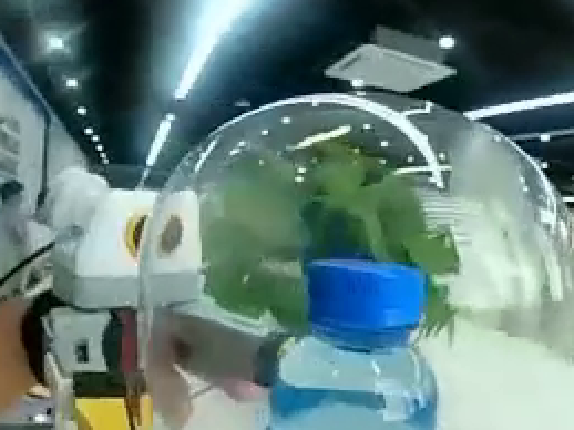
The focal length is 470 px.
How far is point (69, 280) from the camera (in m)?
0.218
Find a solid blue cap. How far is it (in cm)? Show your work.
Pixel: (357, 293)
Edge pixels: (309, 294), (424, 294)
Apparent size = 424 - 309 = 115 px
Actual size: about 3.8 cm
Distance = focal length * actual size / apparent size = 470 * 3.8 / 115 = 15.5 cm
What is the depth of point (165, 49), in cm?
382.2
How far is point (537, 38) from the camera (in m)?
3.098
